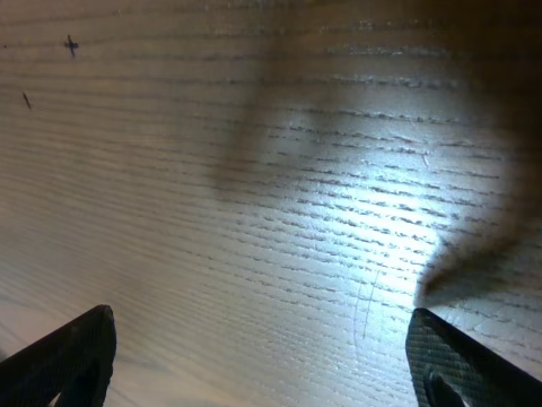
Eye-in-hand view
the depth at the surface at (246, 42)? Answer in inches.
About 3.3 inches
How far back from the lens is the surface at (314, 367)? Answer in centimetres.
About 13.6 centimetres
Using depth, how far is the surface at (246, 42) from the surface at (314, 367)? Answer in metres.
About 0.113 metres
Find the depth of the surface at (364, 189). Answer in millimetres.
About 90 millimetres
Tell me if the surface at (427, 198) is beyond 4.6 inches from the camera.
No
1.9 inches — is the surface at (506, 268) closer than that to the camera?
No
